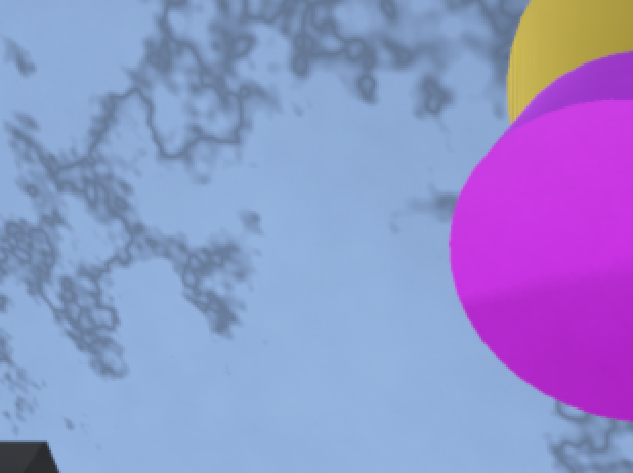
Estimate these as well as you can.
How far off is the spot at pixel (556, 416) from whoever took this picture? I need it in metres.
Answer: 0.257
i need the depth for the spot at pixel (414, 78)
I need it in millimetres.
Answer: 230
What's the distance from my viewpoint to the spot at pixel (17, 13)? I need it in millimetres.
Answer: 288
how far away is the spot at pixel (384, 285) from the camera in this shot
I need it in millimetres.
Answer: 267
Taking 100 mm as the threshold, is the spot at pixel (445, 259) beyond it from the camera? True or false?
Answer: True.
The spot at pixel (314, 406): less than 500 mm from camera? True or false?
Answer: True.
